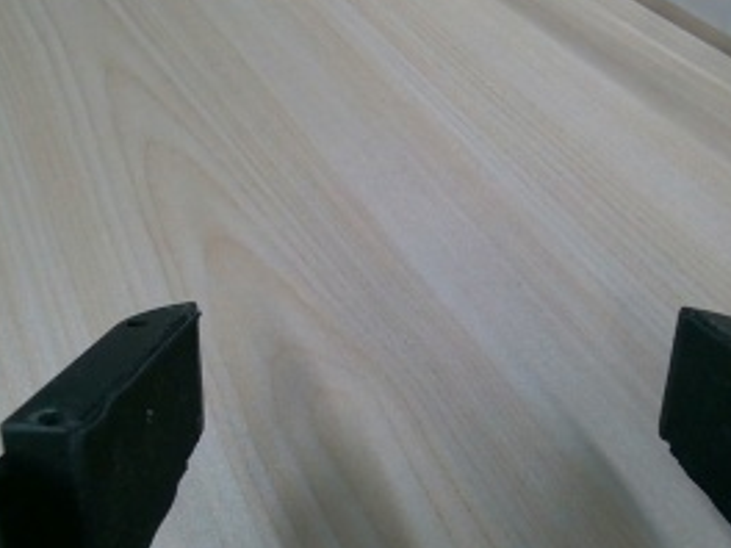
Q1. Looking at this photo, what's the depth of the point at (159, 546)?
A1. 4.5 inches.

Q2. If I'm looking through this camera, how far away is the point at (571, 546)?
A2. 4.2 inches.

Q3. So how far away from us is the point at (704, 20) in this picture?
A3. 6.7 inches.

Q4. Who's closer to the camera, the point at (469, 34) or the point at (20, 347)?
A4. The point at (20, 347).

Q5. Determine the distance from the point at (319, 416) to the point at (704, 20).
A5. 6.0 inches.

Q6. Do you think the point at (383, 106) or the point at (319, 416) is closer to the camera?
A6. The point at (319, 416).

